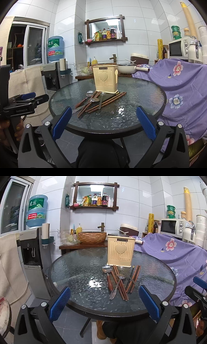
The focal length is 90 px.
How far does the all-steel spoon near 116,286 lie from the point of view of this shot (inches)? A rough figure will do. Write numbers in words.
Eleven inches.
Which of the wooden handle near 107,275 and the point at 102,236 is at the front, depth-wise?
The wooden handle near 107,275.
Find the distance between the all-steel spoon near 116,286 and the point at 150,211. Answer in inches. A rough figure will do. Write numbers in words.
Sixty-five inches.
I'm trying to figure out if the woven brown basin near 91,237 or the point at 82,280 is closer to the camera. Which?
The point at 82,280.
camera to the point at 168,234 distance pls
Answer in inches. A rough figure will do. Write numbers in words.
Thirty-four inches.
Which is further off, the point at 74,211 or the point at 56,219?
The point at 74,211.
